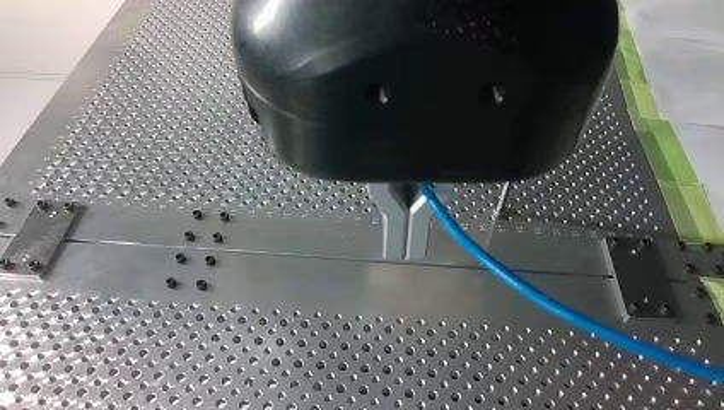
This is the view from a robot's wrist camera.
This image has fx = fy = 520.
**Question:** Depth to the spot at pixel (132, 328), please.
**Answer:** 0.487 m

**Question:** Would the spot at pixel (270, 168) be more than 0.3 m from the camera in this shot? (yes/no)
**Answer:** Yes

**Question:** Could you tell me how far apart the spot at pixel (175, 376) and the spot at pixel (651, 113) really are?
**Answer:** 0.672 m

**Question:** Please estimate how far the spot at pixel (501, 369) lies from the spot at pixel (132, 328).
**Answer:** 0.342 m

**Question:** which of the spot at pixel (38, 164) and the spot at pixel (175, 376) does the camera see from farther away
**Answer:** The spot at pixel (38, 164)

